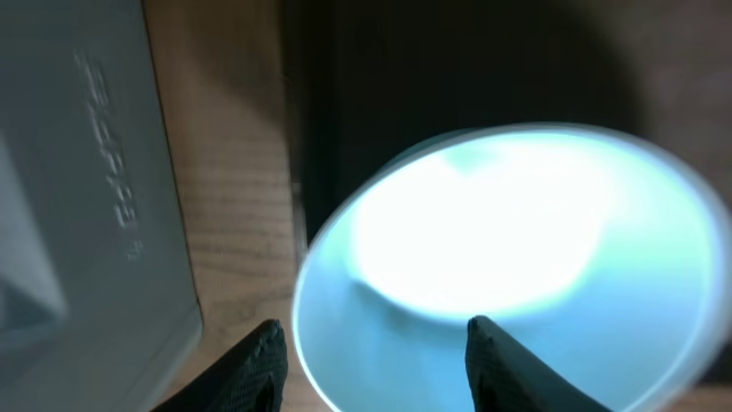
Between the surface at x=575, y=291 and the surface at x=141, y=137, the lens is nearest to the surface at x=141, y=137.
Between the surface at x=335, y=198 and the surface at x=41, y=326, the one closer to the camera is the surface at x=41, y=326.
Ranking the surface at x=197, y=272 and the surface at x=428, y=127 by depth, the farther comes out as the surface at x=197, y=272.
